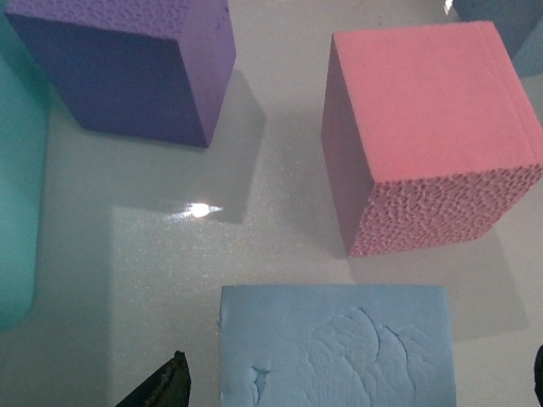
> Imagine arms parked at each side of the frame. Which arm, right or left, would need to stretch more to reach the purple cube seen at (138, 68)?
Right
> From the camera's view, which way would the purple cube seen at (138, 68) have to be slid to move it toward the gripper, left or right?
Right
